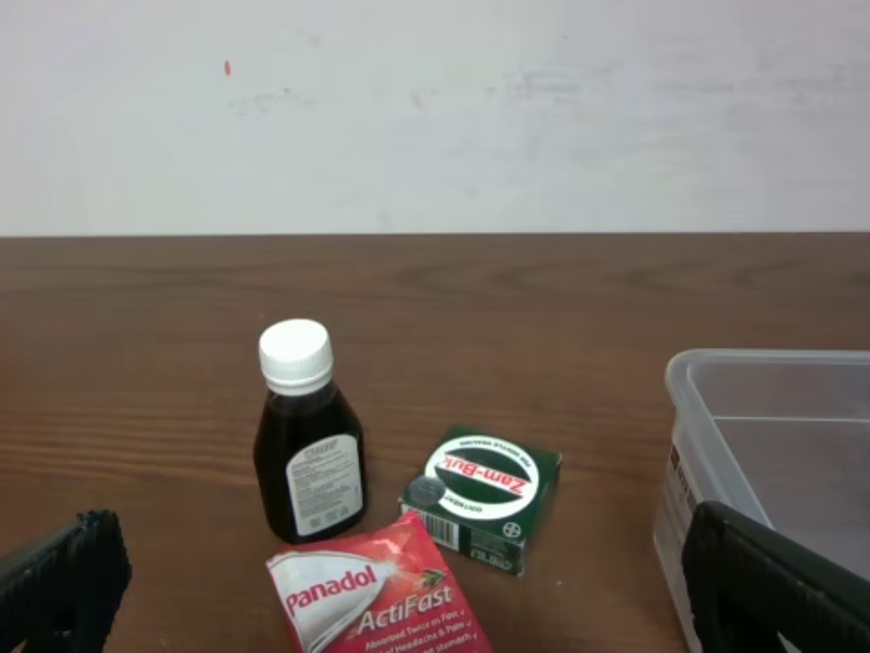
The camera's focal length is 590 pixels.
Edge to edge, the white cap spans 2.9 centimeters.
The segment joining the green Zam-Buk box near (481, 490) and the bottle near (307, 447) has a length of 8.8 centimeters.
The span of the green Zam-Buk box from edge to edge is 6.2 centimeters.
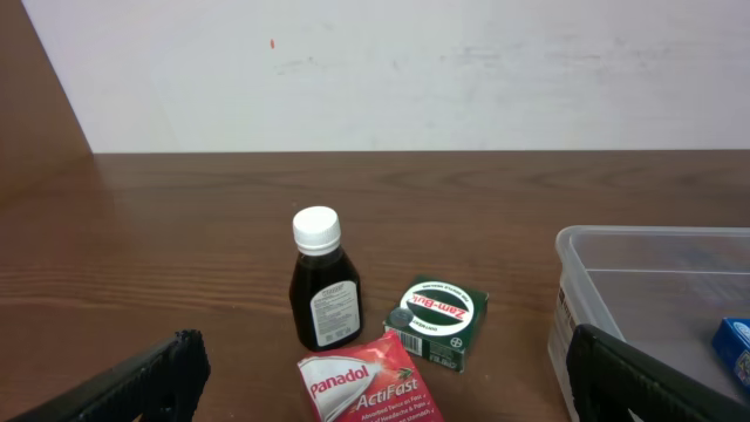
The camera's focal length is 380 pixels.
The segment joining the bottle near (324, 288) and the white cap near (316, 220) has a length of 4.7 centimeters.
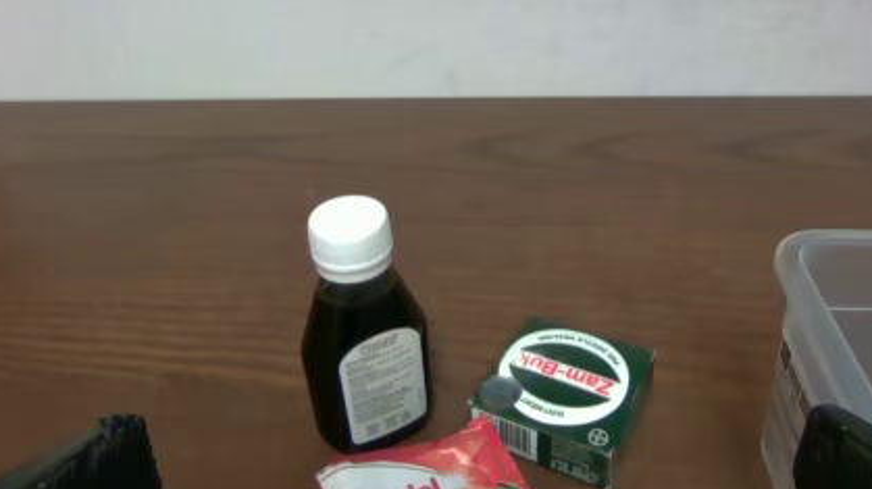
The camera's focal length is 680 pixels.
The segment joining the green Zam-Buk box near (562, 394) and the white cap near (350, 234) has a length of 11.4 centimeters.
